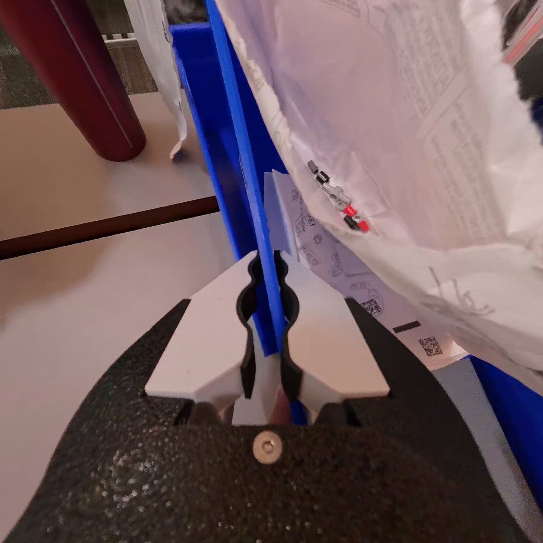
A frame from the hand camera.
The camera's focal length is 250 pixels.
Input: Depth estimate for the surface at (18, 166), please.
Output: Roughly 27.1 cm
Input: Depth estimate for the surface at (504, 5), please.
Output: Roughly 12.1 cm
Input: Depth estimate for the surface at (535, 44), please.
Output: Roughly 13.8 cm
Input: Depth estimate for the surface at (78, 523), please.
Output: Roughly 3.9 cm
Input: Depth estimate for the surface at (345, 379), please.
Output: Roughly 6.7 cm
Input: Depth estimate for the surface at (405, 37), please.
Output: Roughly 7.5 cm
